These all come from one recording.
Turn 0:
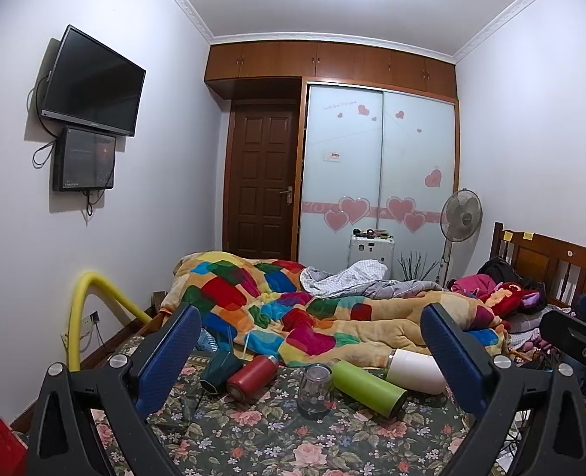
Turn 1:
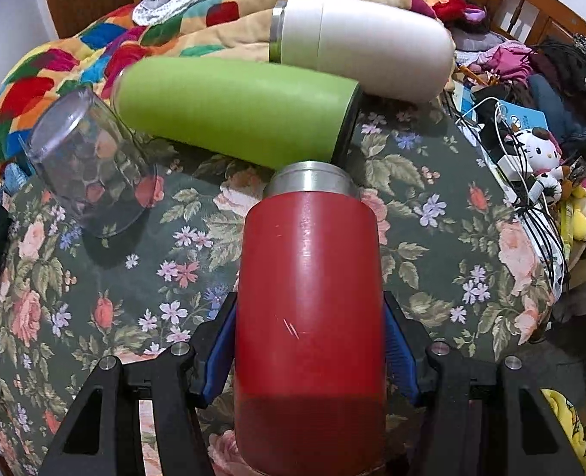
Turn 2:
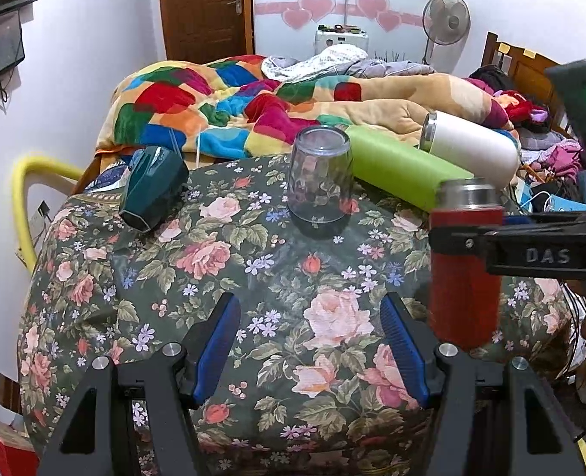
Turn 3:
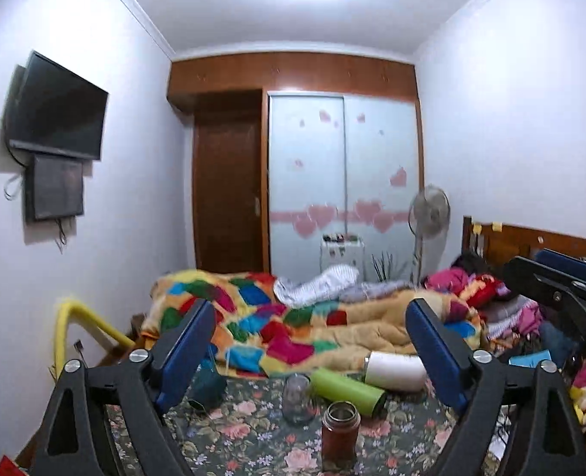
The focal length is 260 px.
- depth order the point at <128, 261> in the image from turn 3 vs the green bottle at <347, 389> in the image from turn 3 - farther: point at <128, 261> in the image from turn 3
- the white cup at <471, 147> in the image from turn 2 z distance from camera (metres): 0.3
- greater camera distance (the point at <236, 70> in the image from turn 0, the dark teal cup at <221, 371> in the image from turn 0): point at <236, 70> in the image from turn 0
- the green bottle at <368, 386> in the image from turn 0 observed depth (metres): 0.4
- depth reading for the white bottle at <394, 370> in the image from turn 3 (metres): 0.5
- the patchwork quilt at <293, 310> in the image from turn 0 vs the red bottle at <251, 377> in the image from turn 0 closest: red bottle
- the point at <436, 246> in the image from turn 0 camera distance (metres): 2.3
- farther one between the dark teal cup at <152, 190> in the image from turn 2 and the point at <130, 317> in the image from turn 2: dark teal cup at <152, 190> in the image from turn 2
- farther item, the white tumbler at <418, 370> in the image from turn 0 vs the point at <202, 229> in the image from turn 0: point at <202, 229> in the image from turn 0
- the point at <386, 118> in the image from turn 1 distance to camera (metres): 0.2
